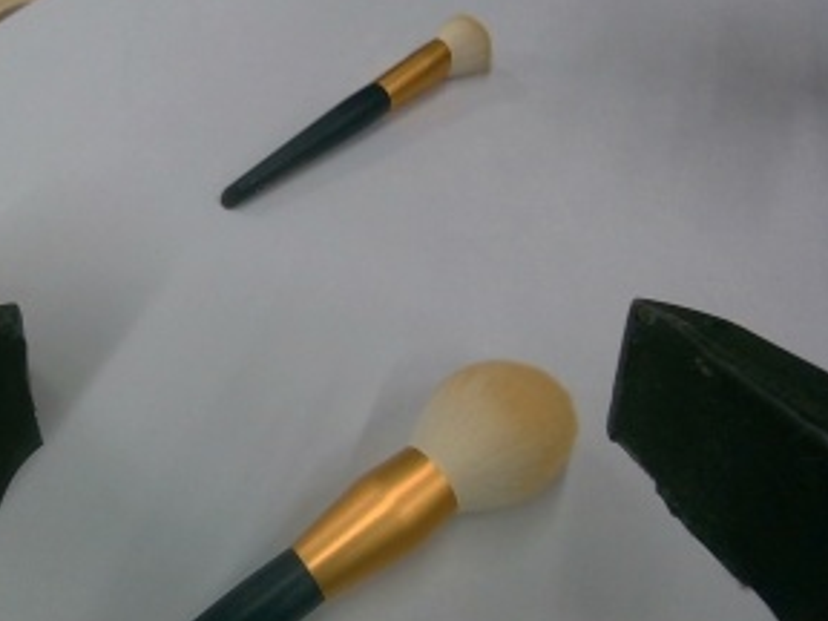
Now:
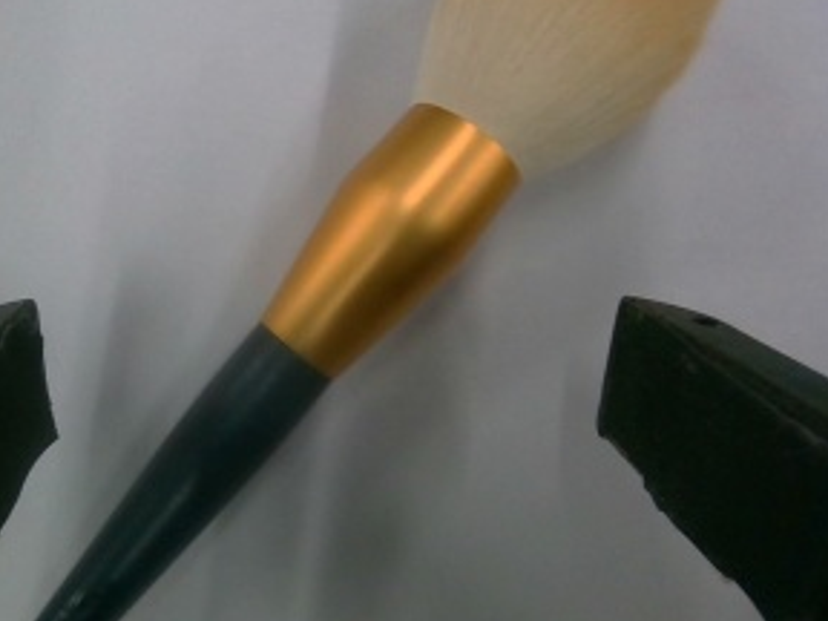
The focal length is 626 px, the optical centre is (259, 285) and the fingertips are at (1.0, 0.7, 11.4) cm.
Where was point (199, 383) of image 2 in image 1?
[237, 581]
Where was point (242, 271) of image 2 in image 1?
[284, 524]
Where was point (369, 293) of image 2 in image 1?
[358, 546]
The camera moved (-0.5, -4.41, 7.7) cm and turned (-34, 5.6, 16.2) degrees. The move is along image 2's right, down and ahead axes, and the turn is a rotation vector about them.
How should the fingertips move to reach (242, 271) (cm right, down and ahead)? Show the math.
Match in image 1: (284, 524)
Lens distortion: small
Without the rotation = (284, 524) rotated by (34, -5.6, -16.2) degrees = (233, 137)
Disparity in y = 137 − 271 = -134 px
Pixels from centre = 137 − 285 = -148 px
Depth = (focal length × move down − pixels from centre × move ahead) / disparity = (626 × (-4.41) − (-148) × 7.7) / (-134) = (-2760.66 − (-1139.6)) / (-134) = -1621.06 / (-134) = 12.1 cm
Right of the camera = (x − centre x) × depth / focal length = (242 − 259) × 12.1 / 626 = -0.3 cm
Down from the camera = (y − centre y) × depth / focal length = (271 − 285) × 12.1 / 626 = -0.3 cm
Offset = (right, down, depth) − fingertips = (-0.3, -0.3, 12.1) − (1.0, 0.7, 11.4) = (-1.3, -1.0, 0.7) cm
Would the fingertips close on that exact spot? maybe
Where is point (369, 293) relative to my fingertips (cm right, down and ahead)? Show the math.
Match in image 1: (358, 546)
Lens distortion: small
Without the rotation = (358, 546) rotated by (34, -5.6, -16.2) degrees = (305, 136)
Disparity in y = 136 − 293 = -157 px
Pixels from centre = 136 − 285 = -149 px
Depth = (focal length × move down − pixels from centre × move ahead) / disparity = (626 × (-4.41) − (-149) × 7.7) / (-157) = (-2760.66 − (-1147.3)) / (-157) = -1613.36 / (-157) = 10.3 cm
Right of the camera = (x − centre x) × depth / focal length = (369 − 259) × 10.3 / 626 = 1.8 cm
Down from the camera = (y − centre y) × depth / focal length = (293 − 285) × 10.3 / 626 = 0.1 cm
Offset = (right, down, depth) − fingertips = (1.8, 0.1, 10.3) − (1.0, 0.7, 11.4) = (0.8, -0.6, -1.1) cm
Would the fingertips close on that exact spot? yes
